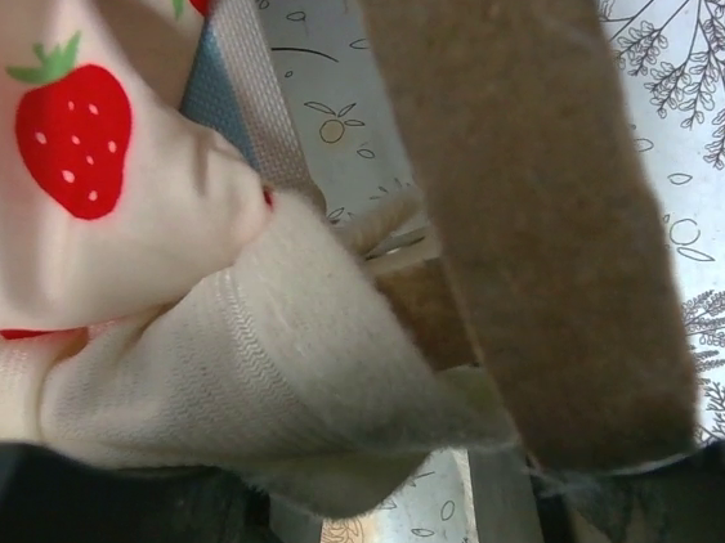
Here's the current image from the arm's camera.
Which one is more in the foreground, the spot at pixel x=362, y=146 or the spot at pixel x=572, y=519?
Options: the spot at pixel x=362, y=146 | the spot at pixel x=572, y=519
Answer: the spot at pixel x=572, y=519
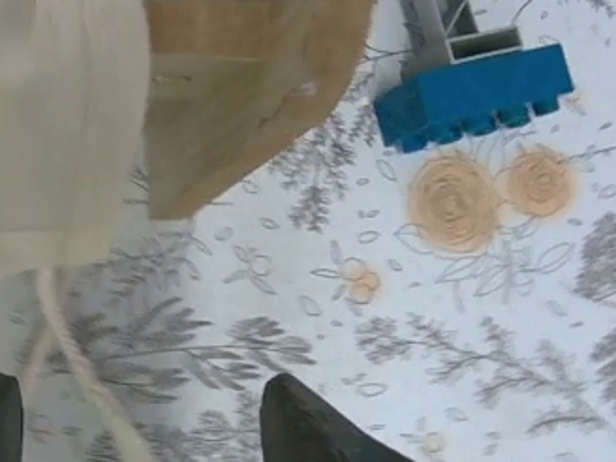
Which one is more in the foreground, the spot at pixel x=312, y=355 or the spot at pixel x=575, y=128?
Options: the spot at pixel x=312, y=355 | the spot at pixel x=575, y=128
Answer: the spot at pixel x=312, y=355
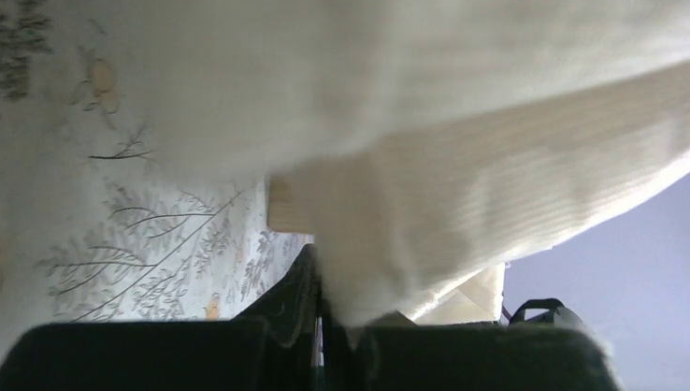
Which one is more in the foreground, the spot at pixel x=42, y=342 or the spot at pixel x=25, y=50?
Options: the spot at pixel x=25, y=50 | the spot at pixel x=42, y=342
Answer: the spot at pixel x=42, y=342
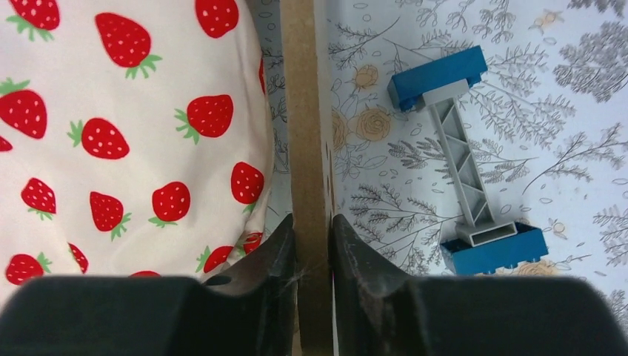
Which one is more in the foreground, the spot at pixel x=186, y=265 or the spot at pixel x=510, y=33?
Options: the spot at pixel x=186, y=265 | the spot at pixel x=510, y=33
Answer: the spot at pixel x=186, y=265
